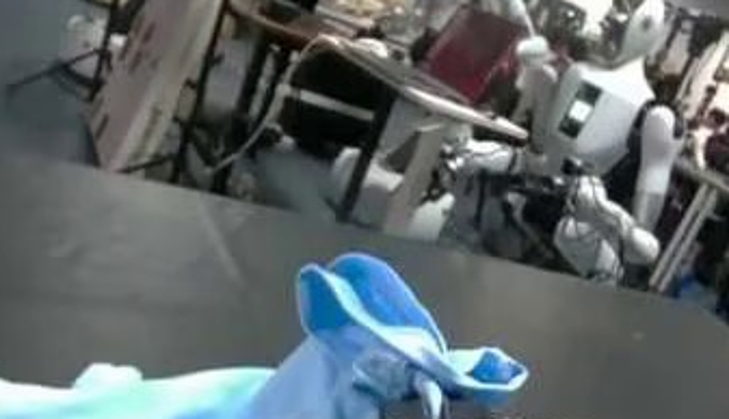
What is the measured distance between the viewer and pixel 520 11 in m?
3.673

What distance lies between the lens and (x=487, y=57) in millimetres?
2232

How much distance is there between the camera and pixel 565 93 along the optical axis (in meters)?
2.513

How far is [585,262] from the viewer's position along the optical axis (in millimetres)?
2492

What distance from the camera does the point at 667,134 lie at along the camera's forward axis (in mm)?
2277
